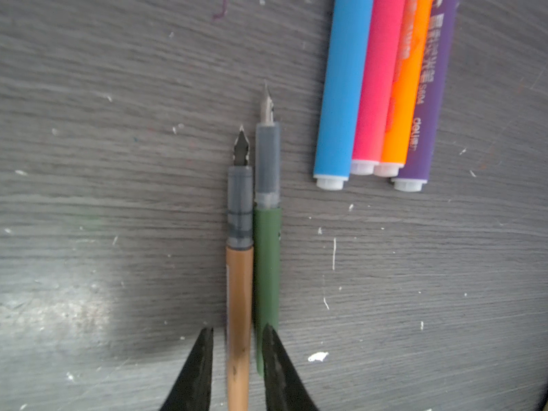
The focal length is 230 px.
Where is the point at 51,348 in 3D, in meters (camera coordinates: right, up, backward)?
(-0.086, -0.052, -0.077)

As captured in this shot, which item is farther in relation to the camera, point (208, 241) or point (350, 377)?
point (350, 377)

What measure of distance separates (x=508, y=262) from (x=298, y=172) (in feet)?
0.639

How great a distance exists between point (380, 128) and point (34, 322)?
15.7cm

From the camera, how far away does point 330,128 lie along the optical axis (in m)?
0.105

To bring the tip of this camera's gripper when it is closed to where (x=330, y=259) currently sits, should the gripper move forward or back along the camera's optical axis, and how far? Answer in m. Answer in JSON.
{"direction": "forward", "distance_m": 0.036}

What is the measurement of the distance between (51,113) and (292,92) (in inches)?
3.65

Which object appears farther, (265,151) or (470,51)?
(470,51)

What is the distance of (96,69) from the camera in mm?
72

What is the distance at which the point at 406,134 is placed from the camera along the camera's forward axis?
116 mm

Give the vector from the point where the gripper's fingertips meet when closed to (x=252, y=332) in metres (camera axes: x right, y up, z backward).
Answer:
(0.004, -0.006, -0.018)

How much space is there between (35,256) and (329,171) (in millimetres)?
119

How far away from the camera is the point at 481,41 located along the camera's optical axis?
0.500 feet

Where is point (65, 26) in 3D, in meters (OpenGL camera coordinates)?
(-0.069, 0.056, -0.067)

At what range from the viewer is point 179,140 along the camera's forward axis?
3.45 inches

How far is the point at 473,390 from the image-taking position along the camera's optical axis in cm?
21.2

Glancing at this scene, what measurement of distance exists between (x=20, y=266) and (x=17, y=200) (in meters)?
0.023

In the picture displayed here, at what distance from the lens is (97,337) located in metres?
0.084

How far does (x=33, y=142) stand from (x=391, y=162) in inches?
5.65

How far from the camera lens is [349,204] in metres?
0.129

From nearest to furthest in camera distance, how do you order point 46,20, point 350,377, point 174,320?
point 46,20
point 174,320
point 350,377

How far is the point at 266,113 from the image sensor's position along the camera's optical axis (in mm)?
99

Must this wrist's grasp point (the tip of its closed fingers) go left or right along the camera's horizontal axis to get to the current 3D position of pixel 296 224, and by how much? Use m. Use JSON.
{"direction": "right", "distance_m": 0.025}

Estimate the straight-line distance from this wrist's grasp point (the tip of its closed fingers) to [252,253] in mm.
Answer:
33

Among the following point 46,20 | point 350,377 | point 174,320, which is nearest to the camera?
point 46,20

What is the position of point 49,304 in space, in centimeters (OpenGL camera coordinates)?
(-8.4, -3.5, -7.5)

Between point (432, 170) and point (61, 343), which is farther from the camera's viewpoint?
point (432, 170)
